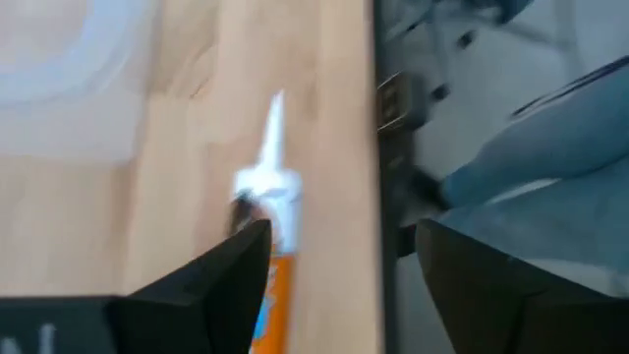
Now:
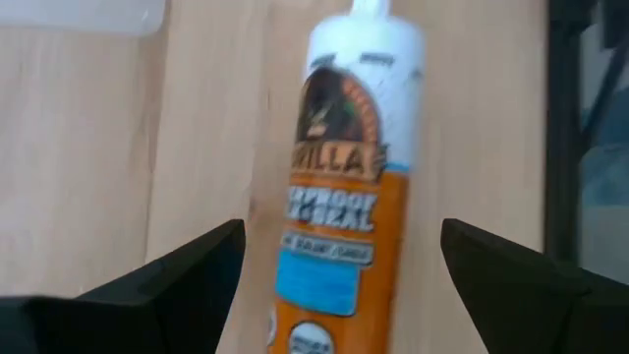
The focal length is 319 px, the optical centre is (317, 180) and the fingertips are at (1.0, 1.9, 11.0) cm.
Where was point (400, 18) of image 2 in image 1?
[289, 168]
